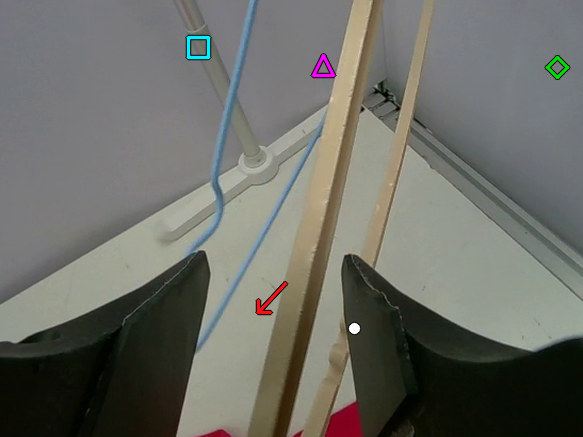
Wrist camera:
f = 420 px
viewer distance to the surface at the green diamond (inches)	16.1
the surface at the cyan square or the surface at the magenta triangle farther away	surface at the magenta triangle
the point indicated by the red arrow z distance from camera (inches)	21.0
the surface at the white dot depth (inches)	4.7
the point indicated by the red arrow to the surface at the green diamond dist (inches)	16.8
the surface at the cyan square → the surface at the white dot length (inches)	17.0
